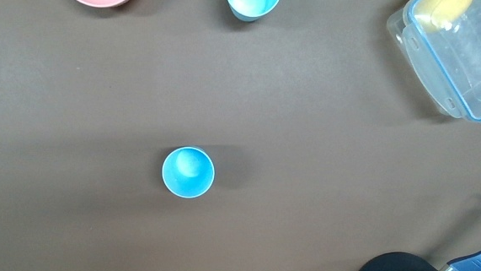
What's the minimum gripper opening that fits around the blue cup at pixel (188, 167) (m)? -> Maybe 0.083 metres.
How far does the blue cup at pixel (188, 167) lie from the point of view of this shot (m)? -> About 0.553 metres from the camera.
